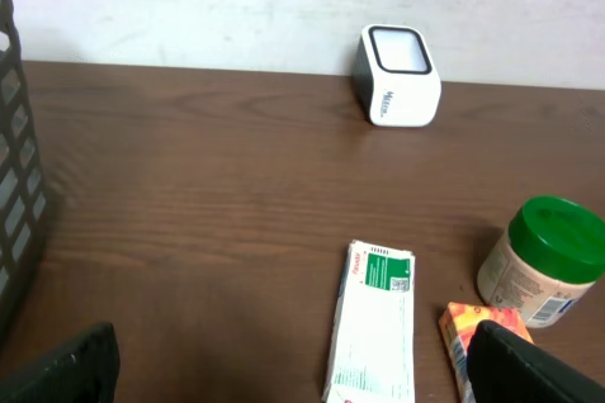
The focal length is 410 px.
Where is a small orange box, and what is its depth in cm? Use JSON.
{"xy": [463, 316], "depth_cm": 28.7}
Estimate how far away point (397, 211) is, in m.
0.407
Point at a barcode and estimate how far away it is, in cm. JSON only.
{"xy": [398, 284], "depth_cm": 31.0}
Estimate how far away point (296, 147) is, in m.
0.469
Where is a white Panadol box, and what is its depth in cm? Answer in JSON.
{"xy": [370, 371], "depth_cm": 25.5}
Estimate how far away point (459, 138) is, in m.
0.527
